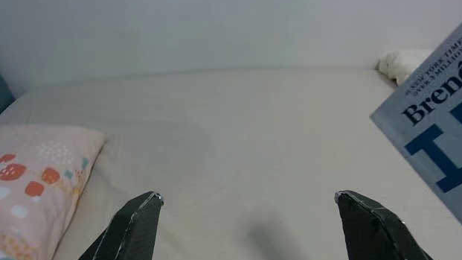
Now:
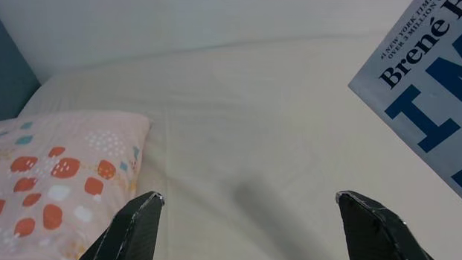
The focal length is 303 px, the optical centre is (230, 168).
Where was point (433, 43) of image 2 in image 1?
moved
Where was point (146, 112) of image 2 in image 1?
[105, 128]
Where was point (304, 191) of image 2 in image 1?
[226, 203]
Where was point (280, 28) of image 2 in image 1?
[237, 59]
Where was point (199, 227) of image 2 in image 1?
hidden
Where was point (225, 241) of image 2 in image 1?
hidden
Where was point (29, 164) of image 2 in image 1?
out of view
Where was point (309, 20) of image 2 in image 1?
[263, 53]
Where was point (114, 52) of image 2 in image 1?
[86, 73]
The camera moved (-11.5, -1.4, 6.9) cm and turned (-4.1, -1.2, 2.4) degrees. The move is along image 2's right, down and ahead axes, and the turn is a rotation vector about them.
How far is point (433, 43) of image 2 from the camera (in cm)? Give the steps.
In image 1: it moved, so can't triangulate
Depth ≈ 19.6 cm
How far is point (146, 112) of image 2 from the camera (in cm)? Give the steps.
In image 1: (105, 128)
Lens distortion: small
Corrected for the turn = (105, 128) rotated by (4.1, 1.2, -2.4) degrees = (109, 111)
Disparity in x = 109 - 146 = -37 px
Pixels from centre = 109 - 230 = -121 px
Depth = (focal length × move right - pixels from centre × move ahead) / disparity = (303 × (-11.5) - (-121) × 6.9) / (-37) = (-3484.5 - (-834.9)) / (-37) = -2649.6 / (-37) = 71.6 cm
